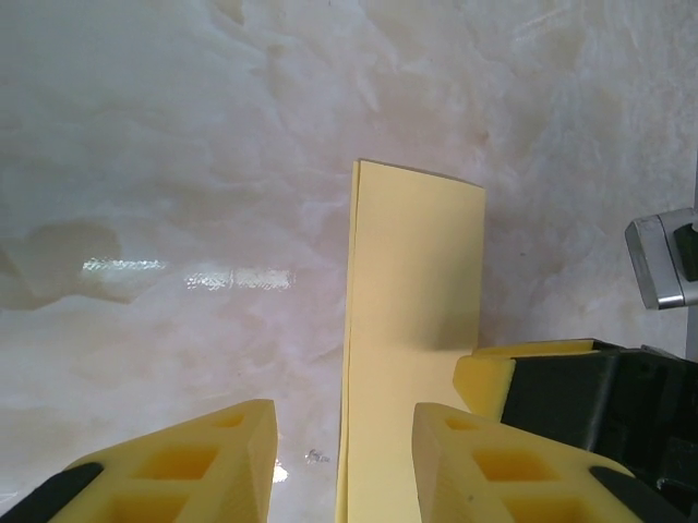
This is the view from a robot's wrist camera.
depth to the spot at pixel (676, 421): 13.9 cm
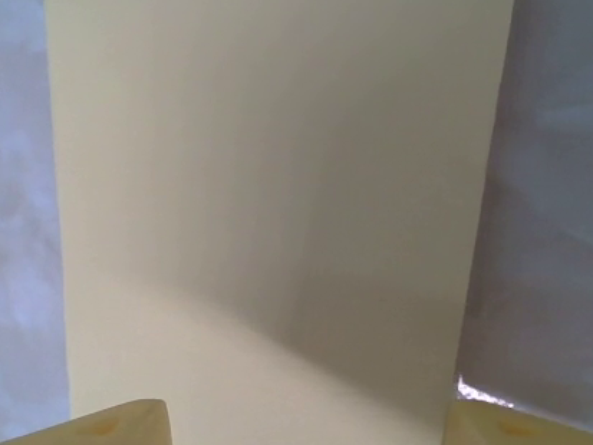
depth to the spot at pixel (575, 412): 9.9 cm
